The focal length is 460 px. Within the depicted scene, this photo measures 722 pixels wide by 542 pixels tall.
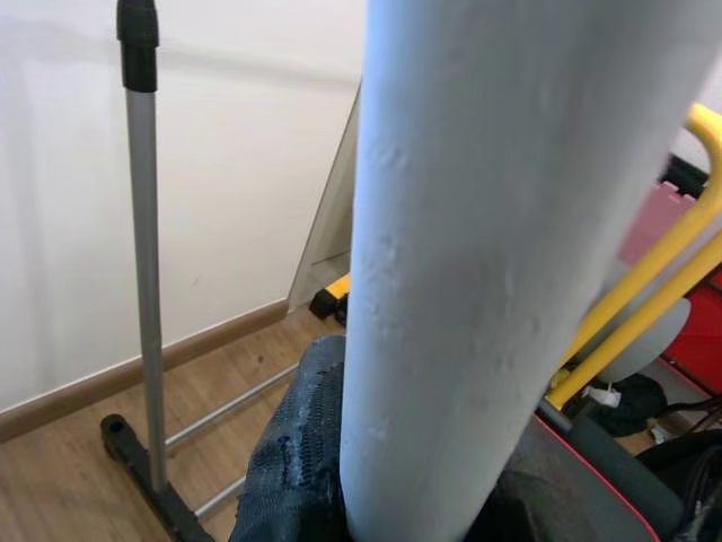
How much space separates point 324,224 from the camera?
3.606 feet

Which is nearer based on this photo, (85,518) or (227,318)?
(85,518)

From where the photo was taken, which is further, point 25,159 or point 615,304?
point 615,304

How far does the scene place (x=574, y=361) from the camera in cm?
107.3

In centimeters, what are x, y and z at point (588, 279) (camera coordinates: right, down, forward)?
(2.3, 0.1, 4.8)

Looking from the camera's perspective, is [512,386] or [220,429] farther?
[220,429]

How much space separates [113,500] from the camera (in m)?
0.76

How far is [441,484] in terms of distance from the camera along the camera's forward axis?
5.8 cm

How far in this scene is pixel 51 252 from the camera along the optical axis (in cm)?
56.3

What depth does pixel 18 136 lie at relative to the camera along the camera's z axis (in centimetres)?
44.4

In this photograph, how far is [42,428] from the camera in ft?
2.57

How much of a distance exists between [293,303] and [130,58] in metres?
0.92

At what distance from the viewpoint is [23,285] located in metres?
0.57

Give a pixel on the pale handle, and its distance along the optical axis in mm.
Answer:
[474,250], 45 mm

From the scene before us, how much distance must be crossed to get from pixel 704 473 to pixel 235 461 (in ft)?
2.83

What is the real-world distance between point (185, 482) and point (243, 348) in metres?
0.31

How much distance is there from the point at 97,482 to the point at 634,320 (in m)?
1.07

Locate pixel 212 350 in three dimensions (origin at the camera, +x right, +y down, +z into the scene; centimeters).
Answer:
(-33.6, 17.9, 100.3)
